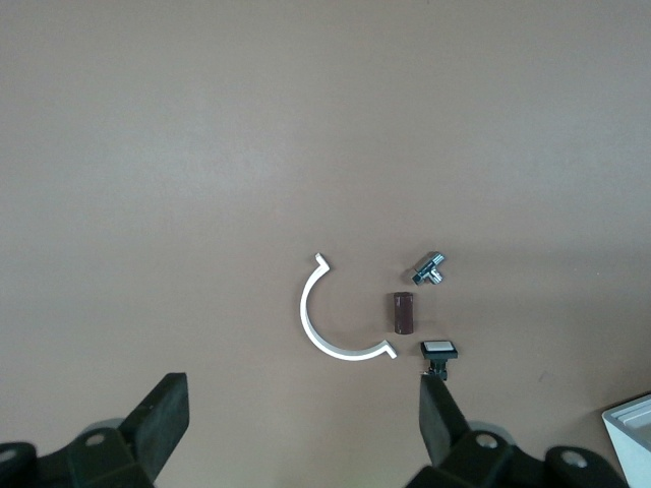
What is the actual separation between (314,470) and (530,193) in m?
0.567

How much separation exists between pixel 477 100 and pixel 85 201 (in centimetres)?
62.1

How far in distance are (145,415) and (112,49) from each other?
64.1 cm

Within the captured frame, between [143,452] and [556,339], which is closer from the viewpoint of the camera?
[143,452]

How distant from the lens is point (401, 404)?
2.106 feet

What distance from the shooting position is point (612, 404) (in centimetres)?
63.6

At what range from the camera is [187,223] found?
61.4 centimetres

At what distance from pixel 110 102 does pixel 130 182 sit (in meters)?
0.123

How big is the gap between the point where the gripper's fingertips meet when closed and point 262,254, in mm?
466

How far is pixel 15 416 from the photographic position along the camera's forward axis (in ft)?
2.156

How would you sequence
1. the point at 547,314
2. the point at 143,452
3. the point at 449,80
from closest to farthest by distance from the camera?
the point at 143,452
the point at 449,80
the point at 547,314

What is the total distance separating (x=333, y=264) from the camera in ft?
2.025

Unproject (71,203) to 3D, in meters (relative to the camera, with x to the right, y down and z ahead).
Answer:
(-0.403, -0.070, 0.614)

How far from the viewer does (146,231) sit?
2.024ft

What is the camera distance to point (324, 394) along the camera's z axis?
2.108ft

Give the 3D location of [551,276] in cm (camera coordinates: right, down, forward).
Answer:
(34.9, 4.3, 61.3)

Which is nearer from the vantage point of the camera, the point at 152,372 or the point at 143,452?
the point at 143,452

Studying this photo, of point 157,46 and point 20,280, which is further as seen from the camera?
point 20,280

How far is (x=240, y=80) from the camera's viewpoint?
58.7 centimetres

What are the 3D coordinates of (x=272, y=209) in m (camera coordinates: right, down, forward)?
(-0.087, -0.059, 0.609)

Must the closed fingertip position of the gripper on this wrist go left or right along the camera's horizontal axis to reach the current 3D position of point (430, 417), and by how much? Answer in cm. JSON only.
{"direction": "right", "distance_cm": 4.6}

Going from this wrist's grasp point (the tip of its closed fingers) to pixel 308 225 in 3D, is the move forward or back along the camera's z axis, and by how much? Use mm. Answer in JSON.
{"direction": "forward", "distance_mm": 447}

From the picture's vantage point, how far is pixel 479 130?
589 millimetres

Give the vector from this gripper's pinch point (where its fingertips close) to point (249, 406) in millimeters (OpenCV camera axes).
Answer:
(-120, 198, 483)

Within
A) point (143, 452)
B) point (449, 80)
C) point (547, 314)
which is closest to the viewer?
point (143, 452)

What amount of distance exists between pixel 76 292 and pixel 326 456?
48.9 cm

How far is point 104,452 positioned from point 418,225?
55.1cm
